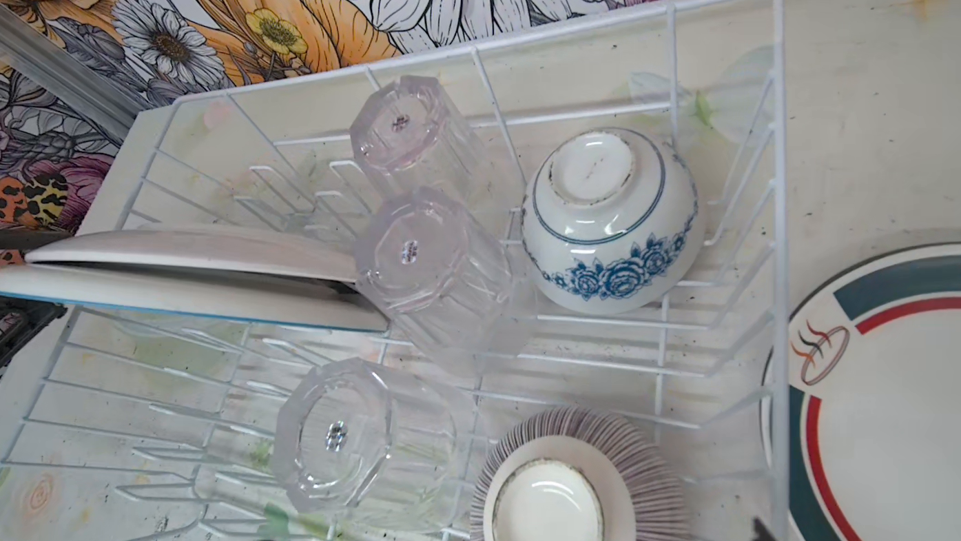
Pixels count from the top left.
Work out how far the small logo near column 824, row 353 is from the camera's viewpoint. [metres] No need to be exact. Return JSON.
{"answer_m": 0.24}

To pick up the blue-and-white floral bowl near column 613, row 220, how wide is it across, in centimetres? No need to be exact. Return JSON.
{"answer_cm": 10}

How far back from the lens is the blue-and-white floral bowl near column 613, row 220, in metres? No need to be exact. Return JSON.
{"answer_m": 0.24}

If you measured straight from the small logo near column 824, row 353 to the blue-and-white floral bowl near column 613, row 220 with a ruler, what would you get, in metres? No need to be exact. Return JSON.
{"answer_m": 0.13}

